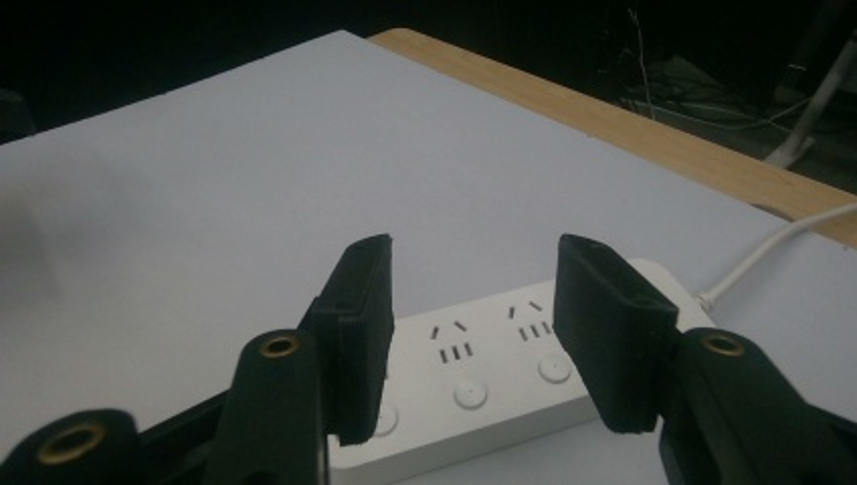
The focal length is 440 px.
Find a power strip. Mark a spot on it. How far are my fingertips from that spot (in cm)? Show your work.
Where the fingertips would meet: at (462, 267), depth ~ 11.2 cm
Power strip: at (484, 389), depth ~ 20.1 cm
Forward = object depth - fingertip depth = 20.1 - 11.2 = 8.9 cm
Right of the fingertips ~ 1.7 cm
Down from the fingertips ~ 6.1 cm
Straight-line distance = sqrt(forward**2 + right**2 + down**2) = sqrt(8.9**2 + 1.7**2 + 6.1**2) = 10.9 cm
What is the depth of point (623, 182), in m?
0.350
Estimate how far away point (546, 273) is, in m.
0.289
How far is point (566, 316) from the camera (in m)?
0.095
